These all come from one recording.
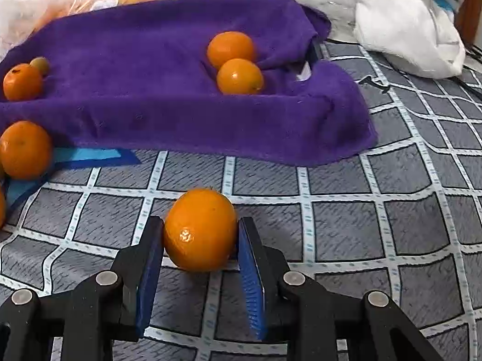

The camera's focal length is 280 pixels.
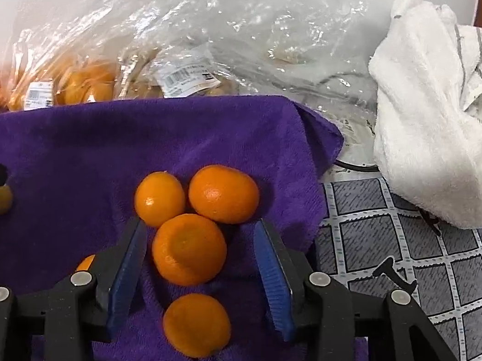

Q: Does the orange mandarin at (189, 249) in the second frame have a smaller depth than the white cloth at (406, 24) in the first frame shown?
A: yes
